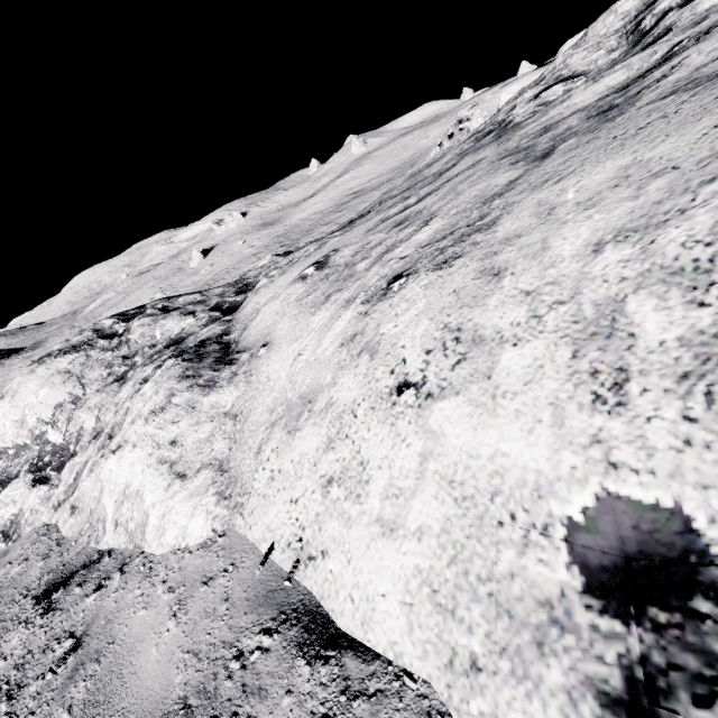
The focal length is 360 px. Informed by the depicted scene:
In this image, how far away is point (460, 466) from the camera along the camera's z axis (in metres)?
1.89

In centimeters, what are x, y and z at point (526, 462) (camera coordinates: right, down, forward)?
(79, 49, 168)

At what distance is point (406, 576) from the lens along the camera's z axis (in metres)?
1.83

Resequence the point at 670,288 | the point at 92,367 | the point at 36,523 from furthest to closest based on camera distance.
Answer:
the point at 92,367, the point at 36,523, the point at 670,288

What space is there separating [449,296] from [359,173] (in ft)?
207

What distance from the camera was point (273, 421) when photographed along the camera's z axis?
339 cm

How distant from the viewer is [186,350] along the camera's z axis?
6.11m

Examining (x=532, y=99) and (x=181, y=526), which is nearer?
(x=181, y=526)

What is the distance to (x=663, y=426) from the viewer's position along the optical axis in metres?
1.40

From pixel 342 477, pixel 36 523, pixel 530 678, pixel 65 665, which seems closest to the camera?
pixel 530 678

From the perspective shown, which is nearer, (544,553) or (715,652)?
(715,652)

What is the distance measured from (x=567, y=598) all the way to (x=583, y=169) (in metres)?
2.76

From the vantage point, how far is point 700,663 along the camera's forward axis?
1062mm

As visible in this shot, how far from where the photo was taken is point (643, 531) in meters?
1.36

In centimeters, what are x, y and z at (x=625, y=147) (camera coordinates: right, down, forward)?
(187, -148, 252)

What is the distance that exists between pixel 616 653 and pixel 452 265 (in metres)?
2.41

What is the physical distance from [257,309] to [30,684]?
4.65m

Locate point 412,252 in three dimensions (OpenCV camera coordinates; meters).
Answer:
(0.53, -1.06, 3.58)

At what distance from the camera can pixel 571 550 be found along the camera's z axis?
1.49 metres

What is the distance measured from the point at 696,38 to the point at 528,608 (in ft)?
19.0

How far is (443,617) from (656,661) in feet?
2.59

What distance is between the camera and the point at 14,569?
4516 millimetres

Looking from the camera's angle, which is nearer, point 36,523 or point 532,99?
point 36,523
